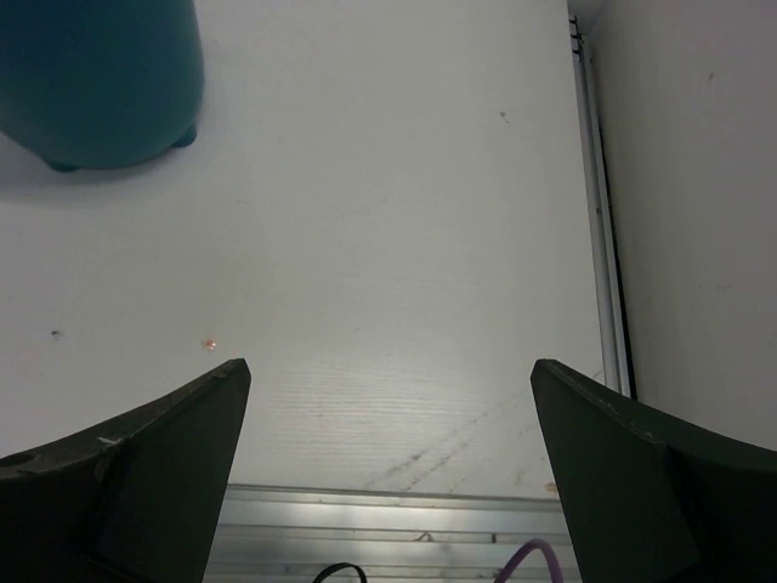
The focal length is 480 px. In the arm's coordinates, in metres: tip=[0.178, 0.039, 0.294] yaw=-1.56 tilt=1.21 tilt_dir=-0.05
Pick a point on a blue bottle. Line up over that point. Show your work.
Blue bottle: pixel (101, 75)
Where the gripper would land: (338, 438)
Error right in the picture ≈ -0.189 m
Error up in the picture ≈ 0.246 m
Picture right, in the arm's axes = (cos(yaw), sin(yaw)) = (cos(-1.56), sin(-1.56)) = (0.011, -1.000)
Picture up, in the arm's axes = (-sin(yaw), cos(yaw)) = (1.000, 0.011)
Move = error right × picture right + error up × picture up = -0.189 × (0.011, -1.000) + 0.246 × (1.000, 0.011) = (0.244, 0.192) m
New position = tip + move = (0.178, 0.039) + (0.244, 0.192) = (0.422, 0.231) m
Distance to move = √(0.244² + 0.192²) = 0.310 m
Lined up already (within 0.02 m)? 0.310 ≥ 0.02, so no
